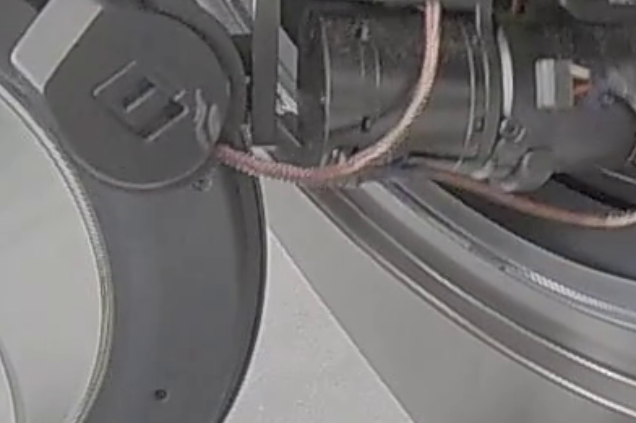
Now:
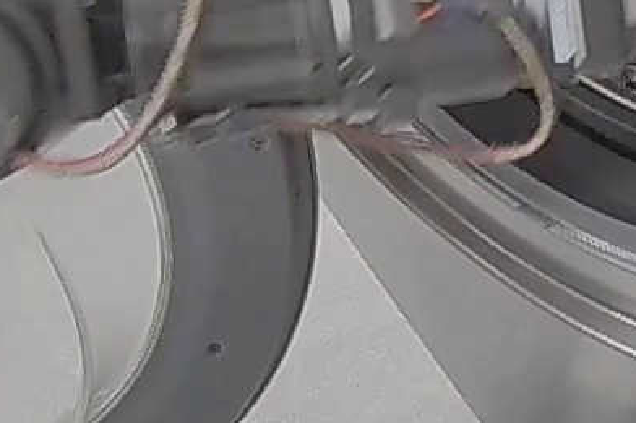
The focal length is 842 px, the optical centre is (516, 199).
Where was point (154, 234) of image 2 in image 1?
[95, 277]
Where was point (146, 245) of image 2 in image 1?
[86, 289]
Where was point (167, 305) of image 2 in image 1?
[110, 350]
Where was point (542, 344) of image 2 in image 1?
[505, 386]
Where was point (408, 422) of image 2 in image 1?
out of view
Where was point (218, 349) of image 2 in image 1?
[165, 394]
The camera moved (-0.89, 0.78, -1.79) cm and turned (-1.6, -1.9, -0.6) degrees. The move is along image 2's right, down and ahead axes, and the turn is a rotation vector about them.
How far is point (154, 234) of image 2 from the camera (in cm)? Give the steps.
Same point in image 1: (95, 277)
Lens distortion: too large to triangulate
Depth ≈ 42.1 cm
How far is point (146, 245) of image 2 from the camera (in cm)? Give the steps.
Same point in image 1: (86, 289)
Lens distortion: too large to triangulate
Depth ≈ 42.0 cm
